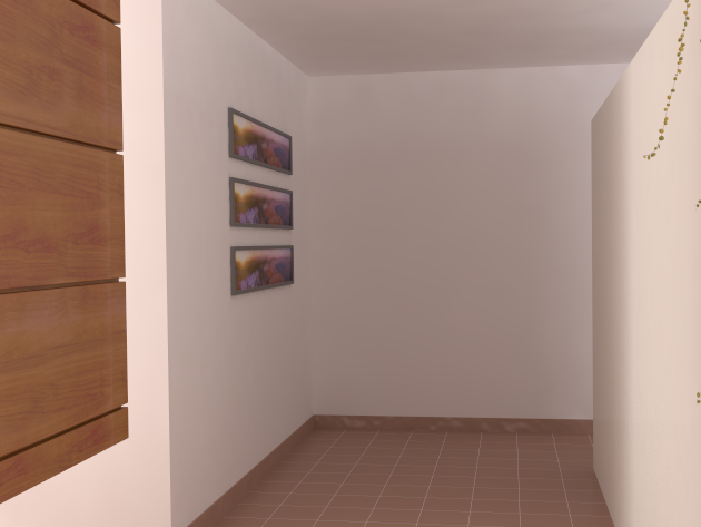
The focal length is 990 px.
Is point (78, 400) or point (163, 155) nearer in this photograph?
point (78, 400)

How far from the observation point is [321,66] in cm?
658

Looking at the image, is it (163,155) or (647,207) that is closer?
(647,207)

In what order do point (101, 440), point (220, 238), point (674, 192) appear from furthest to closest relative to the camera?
point (220, 238) → point (674, 192) → point (101, 440)

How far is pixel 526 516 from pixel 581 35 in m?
2.75

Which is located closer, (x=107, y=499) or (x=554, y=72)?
(x=107, y=499)

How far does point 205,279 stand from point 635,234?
1.95 meters

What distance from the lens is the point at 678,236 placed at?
2.77m

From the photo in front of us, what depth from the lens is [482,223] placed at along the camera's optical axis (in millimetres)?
6817

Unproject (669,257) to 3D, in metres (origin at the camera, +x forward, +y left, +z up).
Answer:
(2.93, -0.94, 0.02)

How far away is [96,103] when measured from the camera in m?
2.48

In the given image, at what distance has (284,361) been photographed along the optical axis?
615 cm

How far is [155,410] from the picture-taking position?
4071 millimetres

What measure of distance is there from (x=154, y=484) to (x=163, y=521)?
0.16m

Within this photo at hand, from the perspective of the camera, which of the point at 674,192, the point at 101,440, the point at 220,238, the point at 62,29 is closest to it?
the point at 62,29

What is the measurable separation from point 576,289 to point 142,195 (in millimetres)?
3608

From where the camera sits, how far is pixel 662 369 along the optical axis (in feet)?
10.1

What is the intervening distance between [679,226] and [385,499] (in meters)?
2.76

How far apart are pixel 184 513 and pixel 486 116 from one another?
3690 millimetres

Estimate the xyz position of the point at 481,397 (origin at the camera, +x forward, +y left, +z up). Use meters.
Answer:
(6.84, -0.91, -0.93)

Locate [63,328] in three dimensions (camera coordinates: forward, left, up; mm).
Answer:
(2285, 666, -150)

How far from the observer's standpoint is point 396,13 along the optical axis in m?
5.11

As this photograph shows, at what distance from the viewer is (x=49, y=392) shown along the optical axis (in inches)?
87.0
